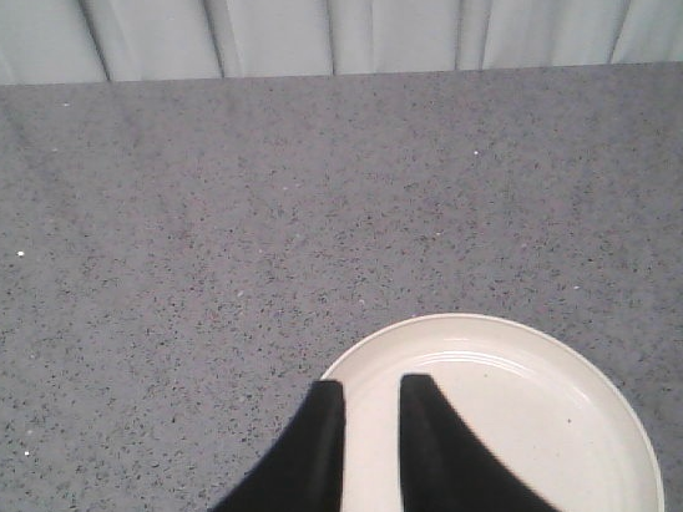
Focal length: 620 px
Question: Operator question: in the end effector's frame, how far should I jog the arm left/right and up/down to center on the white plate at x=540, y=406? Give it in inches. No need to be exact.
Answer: right: 4 inches and down: 6 inches

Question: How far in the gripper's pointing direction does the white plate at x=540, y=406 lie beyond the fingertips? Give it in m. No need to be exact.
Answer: 0.21 metres

